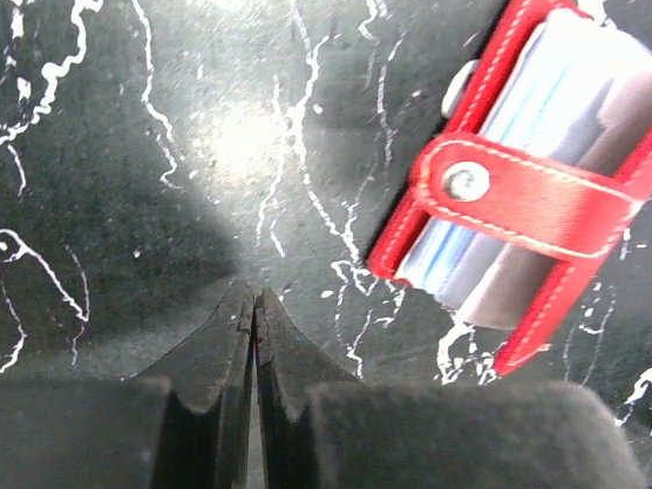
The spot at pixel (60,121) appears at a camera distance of 4.8 inches.
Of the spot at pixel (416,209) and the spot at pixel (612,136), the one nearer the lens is the spot at pixel (612,136).
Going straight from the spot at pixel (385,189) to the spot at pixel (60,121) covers 4.0 inches.
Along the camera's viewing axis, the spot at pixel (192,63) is 5.1 inches out.
